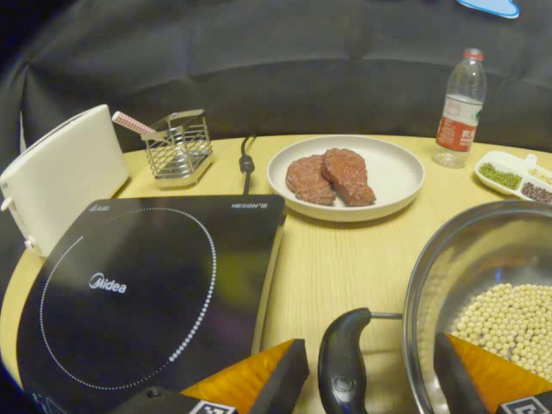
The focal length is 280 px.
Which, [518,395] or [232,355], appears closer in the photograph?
[518,395]

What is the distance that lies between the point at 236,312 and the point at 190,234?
0.098 meters

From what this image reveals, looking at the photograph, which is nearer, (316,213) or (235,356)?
(235,356)

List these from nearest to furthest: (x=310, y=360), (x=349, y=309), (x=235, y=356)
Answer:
1. (x=235, y=356)
2. (x=310, y=360)
3. (x=349, y=309)

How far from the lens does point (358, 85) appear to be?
443 mm

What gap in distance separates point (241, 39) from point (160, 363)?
1.758ft

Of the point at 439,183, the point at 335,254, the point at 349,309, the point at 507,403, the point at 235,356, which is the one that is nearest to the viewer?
the point at 507,403

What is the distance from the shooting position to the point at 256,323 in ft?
0.508

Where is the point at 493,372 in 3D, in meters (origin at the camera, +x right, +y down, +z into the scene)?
(0.083, 0.080, 0.066)

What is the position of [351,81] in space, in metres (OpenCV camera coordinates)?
(0.120, -0.265, 0.441)

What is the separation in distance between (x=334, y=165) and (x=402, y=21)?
1.103 ft

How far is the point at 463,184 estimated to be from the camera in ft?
1.078

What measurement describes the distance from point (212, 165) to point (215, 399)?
1.422ft

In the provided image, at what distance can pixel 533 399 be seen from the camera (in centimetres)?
3.6

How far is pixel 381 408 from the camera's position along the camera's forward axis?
128 millimetres

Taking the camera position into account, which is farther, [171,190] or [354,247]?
[171,190]

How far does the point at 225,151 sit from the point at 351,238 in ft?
1.107

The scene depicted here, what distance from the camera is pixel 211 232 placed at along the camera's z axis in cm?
23.0

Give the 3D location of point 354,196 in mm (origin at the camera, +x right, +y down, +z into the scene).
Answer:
(89, -14, 302)

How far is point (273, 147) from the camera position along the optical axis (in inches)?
19.62

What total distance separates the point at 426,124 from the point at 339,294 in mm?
432

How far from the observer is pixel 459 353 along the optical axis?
0.293ft

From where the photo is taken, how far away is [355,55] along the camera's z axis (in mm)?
407
